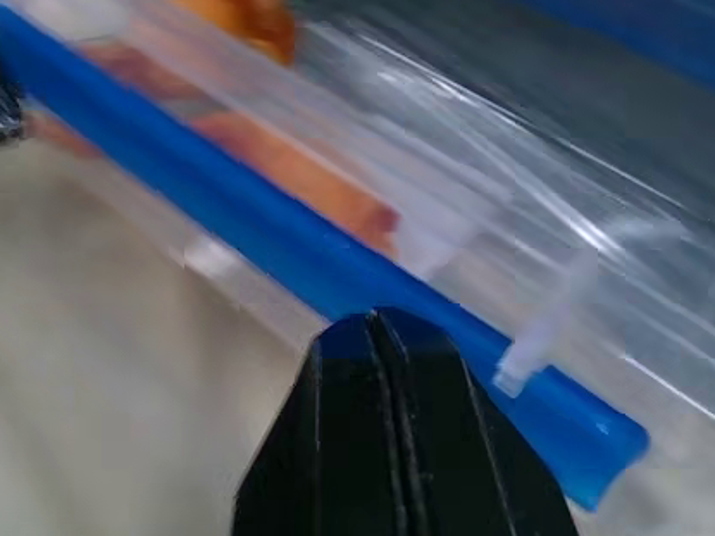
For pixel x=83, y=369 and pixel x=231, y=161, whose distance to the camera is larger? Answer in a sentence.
Comparing how far pixel x=83, y=369 and pixel x=231, y=161 are from the camera, the farther is pixel x=83, y=369.
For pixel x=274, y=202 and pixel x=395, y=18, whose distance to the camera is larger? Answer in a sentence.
Comparing how far pixel x=274, y=202 and pixel x=395, y=18 are from the camera, the farther is pixel x=395, y=18.
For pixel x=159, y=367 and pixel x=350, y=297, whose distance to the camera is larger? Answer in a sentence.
Comparing how far pixel x=159, y=367 and pixel x=350, y=297 are from the camera, the farther is pixel x=159, y=367.
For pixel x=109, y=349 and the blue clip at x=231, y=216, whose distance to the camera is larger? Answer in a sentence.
Comparing how far pixel x=109, y=349 and the blue clip at x=231, y=216 are from the camera, the farther is pixel x=109, y=349.
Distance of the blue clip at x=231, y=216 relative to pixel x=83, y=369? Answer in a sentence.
The vector from pixel x=83, y=369 to the blue clip at x=231, y=216 has a length of 0.09m.
